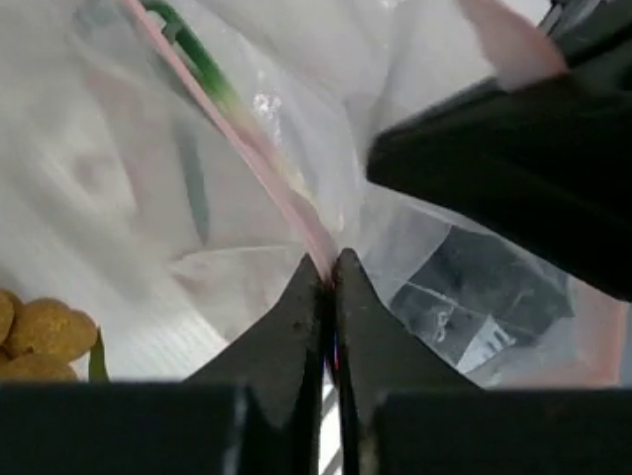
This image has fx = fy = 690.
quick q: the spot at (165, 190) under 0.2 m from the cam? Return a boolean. false
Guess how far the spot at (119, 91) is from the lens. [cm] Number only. 36.3
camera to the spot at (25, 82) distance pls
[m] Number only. 0.337
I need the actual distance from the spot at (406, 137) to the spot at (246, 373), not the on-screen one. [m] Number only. 0.104
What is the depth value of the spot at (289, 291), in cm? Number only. 11.9
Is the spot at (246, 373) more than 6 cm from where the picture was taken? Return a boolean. true
